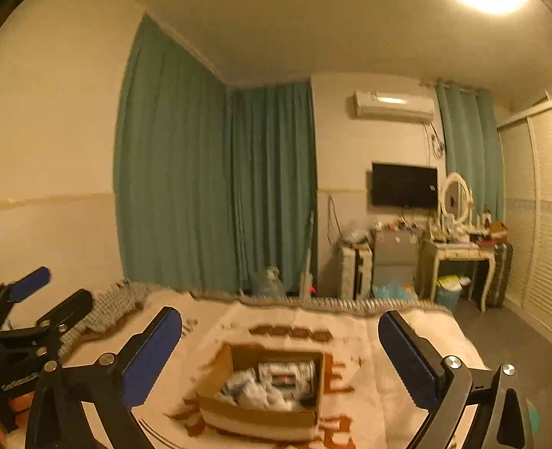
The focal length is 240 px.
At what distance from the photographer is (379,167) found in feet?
6.846

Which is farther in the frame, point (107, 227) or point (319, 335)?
point (107, 227)

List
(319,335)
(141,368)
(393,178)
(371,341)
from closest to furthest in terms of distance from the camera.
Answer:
(141,368) → (371,341) → (319,335) → (393,178)

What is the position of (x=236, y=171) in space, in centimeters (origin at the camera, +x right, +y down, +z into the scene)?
(-43.0, -57.4, 248.5)

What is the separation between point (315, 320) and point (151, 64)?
1.750 m

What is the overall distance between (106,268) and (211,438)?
93.5cm

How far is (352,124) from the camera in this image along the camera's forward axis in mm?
2186

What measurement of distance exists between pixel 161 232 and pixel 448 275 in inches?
99.39

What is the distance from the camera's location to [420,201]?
2.019m

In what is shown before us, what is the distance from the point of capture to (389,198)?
2.104 m

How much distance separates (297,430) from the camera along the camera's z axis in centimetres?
27.9

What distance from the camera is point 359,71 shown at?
81.59 inches

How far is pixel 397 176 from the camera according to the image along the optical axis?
2.050 meters

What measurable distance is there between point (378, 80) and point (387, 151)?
34.02 inches

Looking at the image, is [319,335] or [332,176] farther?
[332,176]

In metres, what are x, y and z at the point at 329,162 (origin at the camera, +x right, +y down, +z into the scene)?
(0.534, -0.629, 2.291)

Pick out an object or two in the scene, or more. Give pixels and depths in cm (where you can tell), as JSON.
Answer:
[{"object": "TV", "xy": [405, 185], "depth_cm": 204.2}, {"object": "wardrobe", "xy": [549, 213]}, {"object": "small fridge", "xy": [392, 256], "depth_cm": 185.2}, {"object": "brown cardboard box", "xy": [251, 415], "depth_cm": 28.7}]

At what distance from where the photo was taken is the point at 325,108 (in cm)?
225.2
